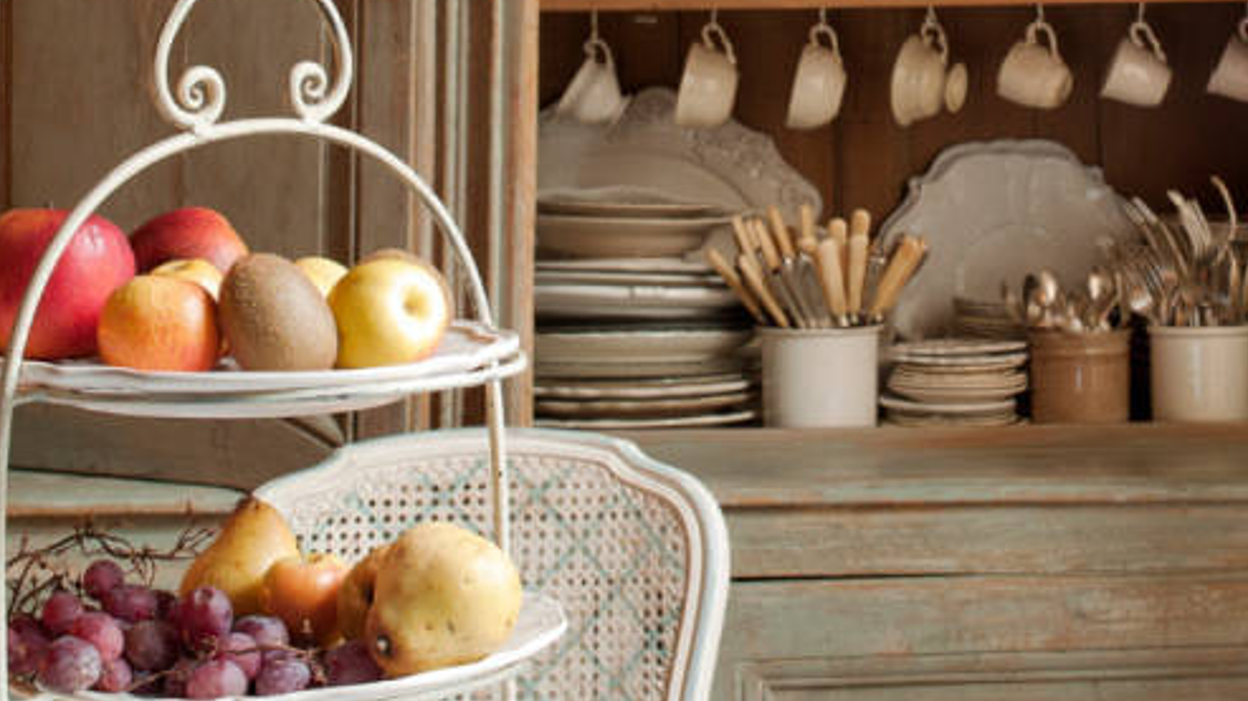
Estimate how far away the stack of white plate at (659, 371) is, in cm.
292.8
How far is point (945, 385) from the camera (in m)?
2.975
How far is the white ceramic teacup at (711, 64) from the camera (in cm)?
319.3
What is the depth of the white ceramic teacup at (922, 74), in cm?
318.2
